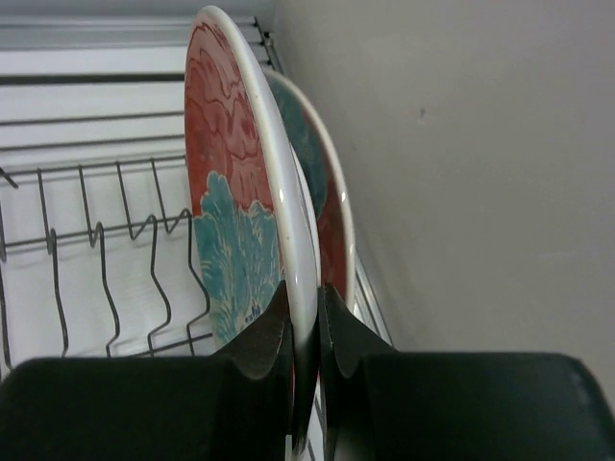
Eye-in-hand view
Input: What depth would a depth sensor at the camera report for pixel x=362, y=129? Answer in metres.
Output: 0.391 m, roughly.
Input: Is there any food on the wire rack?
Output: No, there is no food visible on the rack.
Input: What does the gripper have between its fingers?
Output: the edge of a plate
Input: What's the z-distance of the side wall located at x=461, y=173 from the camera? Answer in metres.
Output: The depth is 0.291 m.
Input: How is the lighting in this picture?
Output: It is rather dim and soft, with the gripper at the bottom looking almost black.
